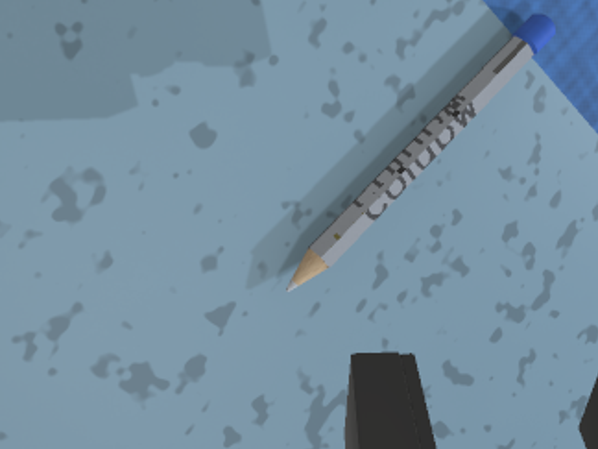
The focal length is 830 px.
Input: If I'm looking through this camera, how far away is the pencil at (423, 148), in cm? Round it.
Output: 19 cm.
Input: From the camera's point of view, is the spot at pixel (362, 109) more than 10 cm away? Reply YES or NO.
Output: YES.
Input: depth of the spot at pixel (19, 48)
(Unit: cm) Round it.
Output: 14 cm.
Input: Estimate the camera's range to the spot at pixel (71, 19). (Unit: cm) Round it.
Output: 15 cm.
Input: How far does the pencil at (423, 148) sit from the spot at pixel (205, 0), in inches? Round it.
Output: 2 in.
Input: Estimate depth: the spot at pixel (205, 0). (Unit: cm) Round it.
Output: 16 cm.
